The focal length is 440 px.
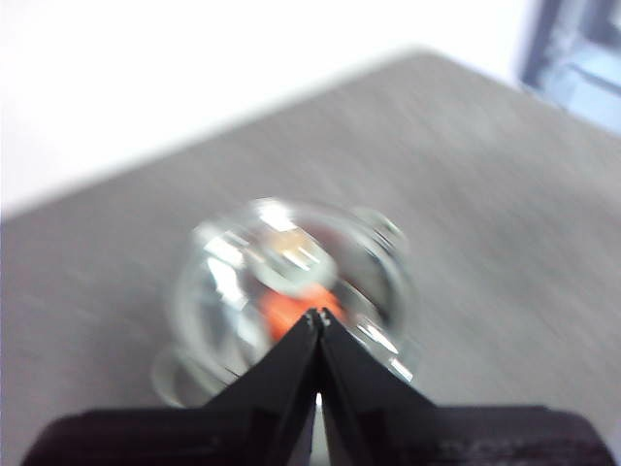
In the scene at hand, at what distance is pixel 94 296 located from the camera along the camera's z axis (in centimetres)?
61.3

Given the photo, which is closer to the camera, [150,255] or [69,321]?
[69,321]

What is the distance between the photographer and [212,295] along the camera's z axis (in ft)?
1.519

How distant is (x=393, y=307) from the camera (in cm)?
45.2

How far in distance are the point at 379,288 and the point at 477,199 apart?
13.69 inches

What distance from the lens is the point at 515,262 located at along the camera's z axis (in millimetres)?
646

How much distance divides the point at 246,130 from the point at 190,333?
582 mm

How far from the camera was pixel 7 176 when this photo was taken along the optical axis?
2.284 ft

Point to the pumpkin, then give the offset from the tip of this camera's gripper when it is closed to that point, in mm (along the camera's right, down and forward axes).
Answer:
(286,311), offset (-31, 51, 312)

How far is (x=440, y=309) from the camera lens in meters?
0.590

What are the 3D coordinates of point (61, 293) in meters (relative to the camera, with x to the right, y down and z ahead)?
(-0.357, 0.084, 0.617)

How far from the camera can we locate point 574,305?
59.1cm

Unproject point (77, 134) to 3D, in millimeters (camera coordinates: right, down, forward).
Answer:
(-397, -164, 732)

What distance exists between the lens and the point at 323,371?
4.26 inches

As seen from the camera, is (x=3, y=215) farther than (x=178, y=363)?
Yes

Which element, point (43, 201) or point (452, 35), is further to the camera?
point (452, 35)

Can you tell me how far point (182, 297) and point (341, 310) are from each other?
0.181 meters

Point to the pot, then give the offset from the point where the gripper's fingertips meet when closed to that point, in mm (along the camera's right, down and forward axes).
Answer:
(290, 291), offset (-25, 27, 276)

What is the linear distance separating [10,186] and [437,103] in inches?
32.40
